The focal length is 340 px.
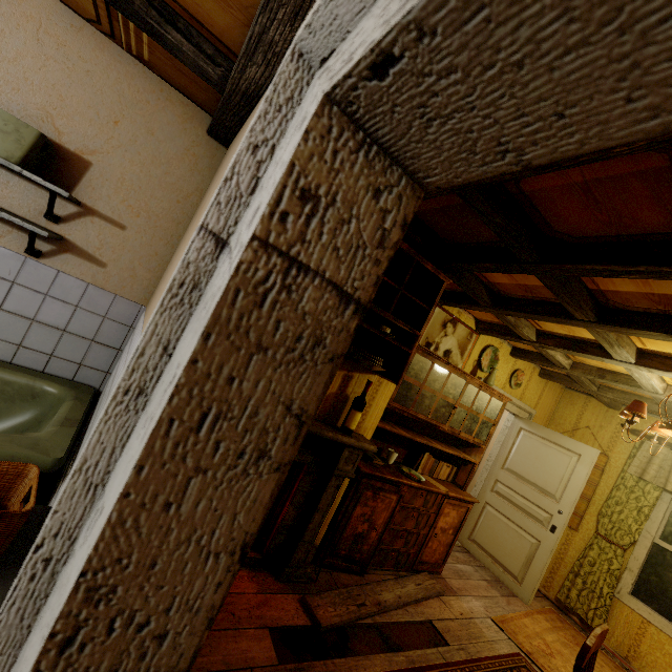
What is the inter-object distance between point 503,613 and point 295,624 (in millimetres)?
2792

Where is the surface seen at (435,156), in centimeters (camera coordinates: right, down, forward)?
(14, -26, 48)

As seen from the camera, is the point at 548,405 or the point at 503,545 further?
the point at 548,405

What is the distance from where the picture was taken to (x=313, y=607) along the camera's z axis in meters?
2.46

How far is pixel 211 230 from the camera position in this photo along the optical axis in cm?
57

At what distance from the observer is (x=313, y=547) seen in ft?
9.00

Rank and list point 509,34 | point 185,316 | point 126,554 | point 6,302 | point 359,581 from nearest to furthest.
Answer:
point 509,34 → point 126,554 → point 185,316 → point 6,302 → point 359,581

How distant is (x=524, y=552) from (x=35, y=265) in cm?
586

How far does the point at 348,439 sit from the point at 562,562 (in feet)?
14.3

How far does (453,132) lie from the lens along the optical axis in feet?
1.39

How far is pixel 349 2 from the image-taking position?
18.0 inches

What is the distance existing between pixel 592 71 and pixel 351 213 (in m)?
0.31

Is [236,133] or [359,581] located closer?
[236,133]

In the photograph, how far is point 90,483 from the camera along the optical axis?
0.56 metres

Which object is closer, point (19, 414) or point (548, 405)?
point (19, 414)

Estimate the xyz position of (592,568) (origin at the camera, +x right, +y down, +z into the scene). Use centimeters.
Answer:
(331, 300, 434)

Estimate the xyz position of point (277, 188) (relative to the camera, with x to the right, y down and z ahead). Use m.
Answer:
(-0.08, -0.20, 0.46)

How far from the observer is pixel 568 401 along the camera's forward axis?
541 cm

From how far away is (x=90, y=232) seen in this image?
226 centimetres

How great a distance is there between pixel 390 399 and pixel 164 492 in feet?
9.31

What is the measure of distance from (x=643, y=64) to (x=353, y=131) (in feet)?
1.08

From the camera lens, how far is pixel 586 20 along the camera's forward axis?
0.26m

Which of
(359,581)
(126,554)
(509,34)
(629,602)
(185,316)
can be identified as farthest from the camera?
(629,602)
